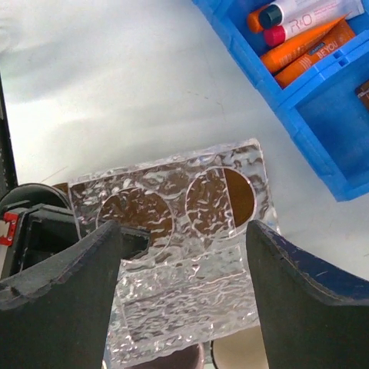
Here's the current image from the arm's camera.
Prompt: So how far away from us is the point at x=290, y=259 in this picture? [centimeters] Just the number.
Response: 9.4

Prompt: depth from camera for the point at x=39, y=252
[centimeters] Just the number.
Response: 21.2

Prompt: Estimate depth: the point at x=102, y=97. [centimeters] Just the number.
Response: 48.5

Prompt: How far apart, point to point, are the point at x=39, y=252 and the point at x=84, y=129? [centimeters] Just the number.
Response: 29.9

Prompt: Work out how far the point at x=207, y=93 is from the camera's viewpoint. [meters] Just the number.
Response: 0.489

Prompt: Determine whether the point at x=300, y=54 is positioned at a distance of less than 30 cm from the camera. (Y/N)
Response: N

